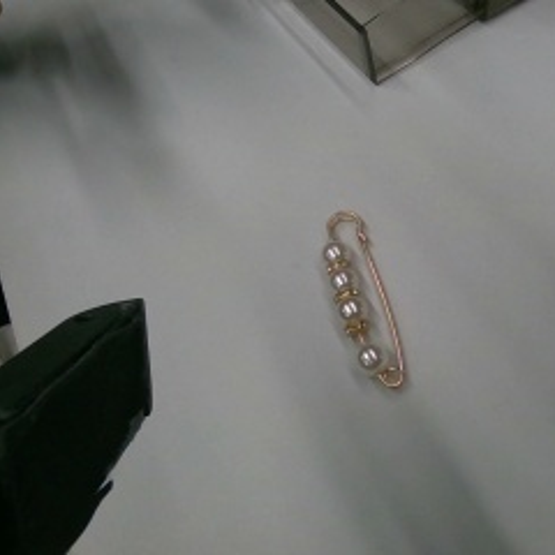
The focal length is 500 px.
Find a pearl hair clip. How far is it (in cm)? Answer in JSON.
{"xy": [387, 373], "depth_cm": 17.7}
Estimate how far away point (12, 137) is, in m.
0.273
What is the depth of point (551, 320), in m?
0.174
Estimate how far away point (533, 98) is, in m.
0.220
